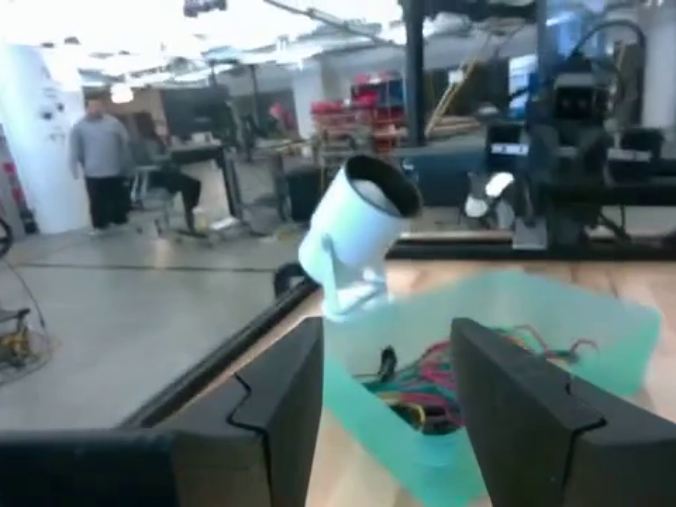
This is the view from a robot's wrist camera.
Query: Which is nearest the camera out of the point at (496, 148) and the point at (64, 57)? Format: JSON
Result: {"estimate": "point at (496, 148)"}
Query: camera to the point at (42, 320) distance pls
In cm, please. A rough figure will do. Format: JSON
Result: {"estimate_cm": 249}
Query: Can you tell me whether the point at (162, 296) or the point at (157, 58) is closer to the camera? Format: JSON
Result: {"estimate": "point at (162, 296)"}
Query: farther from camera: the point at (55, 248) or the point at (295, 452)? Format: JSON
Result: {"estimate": "point at (55, 248)"}
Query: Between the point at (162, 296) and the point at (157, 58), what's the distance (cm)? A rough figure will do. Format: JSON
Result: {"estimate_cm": 247}
